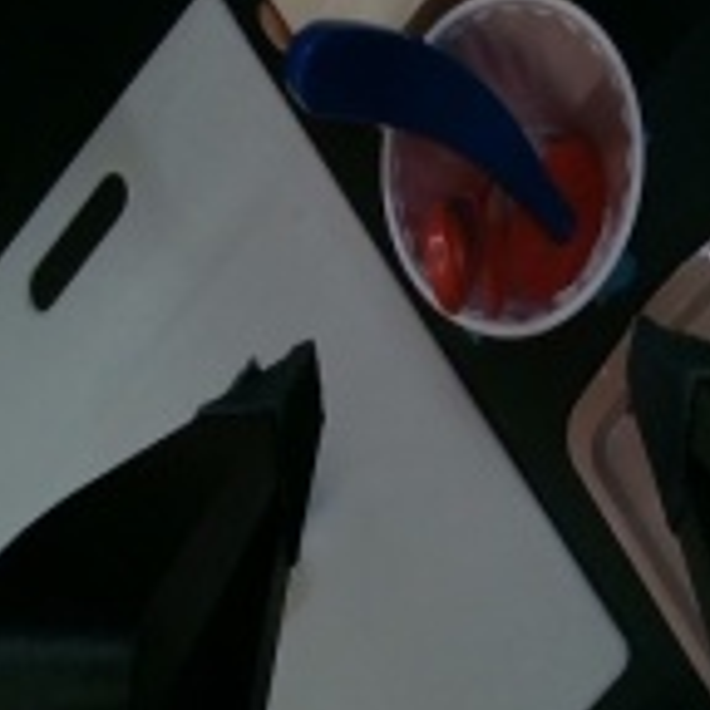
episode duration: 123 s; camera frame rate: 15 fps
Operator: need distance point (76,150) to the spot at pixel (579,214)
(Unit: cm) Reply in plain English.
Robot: Between point (76,150) and the spot at pixel (579,214), the distance is 30.6 centimeters.
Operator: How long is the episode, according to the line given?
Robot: 123 s
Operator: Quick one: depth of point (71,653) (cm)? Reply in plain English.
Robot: The photo places point (71,653) at a depth of 7.5 centimeters.
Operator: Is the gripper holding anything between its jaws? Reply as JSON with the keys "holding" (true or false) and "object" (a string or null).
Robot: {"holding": false, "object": null}
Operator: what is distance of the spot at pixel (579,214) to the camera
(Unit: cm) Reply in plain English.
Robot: The camera sees the spot at pixel (579,214) at a depth of 34.6 centimeters.
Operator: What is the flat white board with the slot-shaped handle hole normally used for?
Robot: Cutting food on
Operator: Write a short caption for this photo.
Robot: Robot gripper over a kitchen work surface
